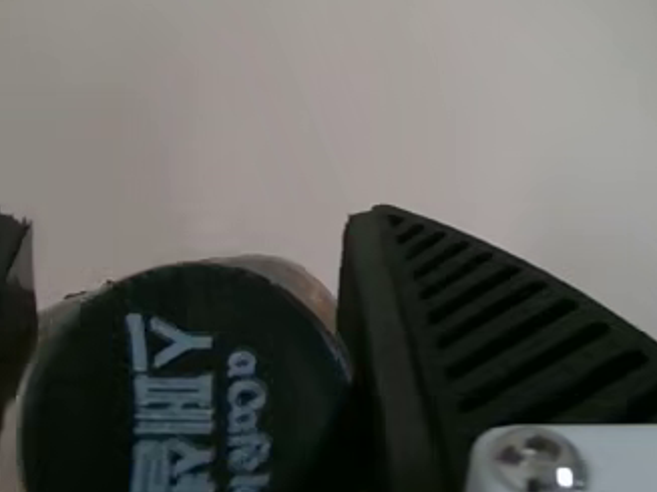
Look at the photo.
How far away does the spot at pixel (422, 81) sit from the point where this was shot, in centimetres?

30.1 centimetres

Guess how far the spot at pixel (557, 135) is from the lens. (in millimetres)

305 millimetres

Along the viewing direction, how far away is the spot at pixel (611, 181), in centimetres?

30.4 centimetres

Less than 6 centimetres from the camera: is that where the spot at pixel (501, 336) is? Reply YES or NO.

NO

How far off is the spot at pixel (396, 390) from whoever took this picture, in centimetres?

8.7 centimetres

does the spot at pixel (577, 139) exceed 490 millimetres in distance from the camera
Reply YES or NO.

NO

